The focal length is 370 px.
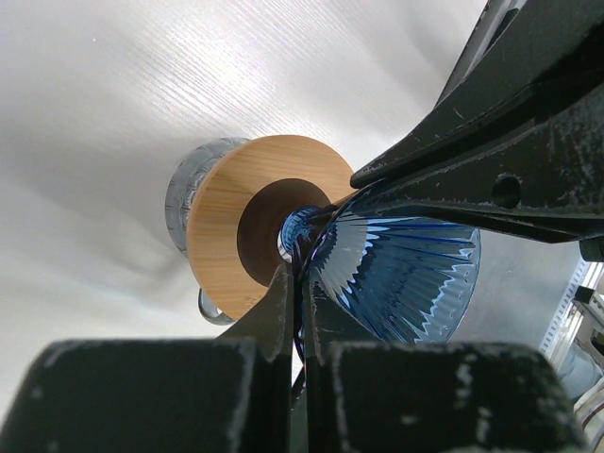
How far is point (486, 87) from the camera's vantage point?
0.291 feet

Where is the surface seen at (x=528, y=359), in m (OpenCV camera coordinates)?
(0.021, 0.012, 0.034)

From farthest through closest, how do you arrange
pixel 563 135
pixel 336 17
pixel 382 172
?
pixel 336 17, pixel 382 172, pixel 563 135

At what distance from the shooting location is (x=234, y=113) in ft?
0.985

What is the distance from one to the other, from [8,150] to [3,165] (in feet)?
0.033

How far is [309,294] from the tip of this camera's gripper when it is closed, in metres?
0.040

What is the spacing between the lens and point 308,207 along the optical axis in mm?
224

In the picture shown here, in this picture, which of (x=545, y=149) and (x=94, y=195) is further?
(x=94, y=195)

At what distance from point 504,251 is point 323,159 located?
1.433 ft

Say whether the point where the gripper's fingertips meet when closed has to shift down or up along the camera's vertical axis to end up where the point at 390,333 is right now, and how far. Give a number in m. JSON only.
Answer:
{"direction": "down", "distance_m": 0.032}

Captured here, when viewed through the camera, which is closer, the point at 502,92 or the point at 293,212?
the point at 502,92

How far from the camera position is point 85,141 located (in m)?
0.251

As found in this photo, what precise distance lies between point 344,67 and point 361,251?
0.228 metres

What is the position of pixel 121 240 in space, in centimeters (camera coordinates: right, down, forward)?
(-13.8, 0.8, 27.5)

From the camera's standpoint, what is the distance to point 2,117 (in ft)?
0.744

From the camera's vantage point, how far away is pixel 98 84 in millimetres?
249

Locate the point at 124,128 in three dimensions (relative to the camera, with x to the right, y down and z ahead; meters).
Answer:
(-0.130, -0.072, 0.262)

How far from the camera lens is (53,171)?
0.804ft

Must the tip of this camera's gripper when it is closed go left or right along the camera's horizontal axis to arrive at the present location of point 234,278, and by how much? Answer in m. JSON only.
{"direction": "left", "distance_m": 0.039}

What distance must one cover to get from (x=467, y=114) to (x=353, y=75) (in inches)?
11.09

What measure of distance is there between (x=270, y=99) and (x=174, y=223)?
13.2cm

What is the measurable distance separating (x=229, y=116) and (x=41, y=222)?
0.155 meters

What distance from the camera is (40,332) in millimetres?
259

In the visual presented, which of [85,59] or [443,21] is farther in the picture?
[443,21]

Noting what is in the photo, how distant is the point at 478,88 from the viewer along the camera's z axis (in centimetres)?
9.2

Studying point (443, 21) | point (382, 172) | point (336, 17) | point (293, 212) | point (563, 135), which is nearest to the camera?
point (563, 135)

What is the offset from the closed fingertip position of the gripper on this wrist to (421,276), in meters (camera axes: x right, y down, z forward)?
(0.058, 0.005, 0.029)
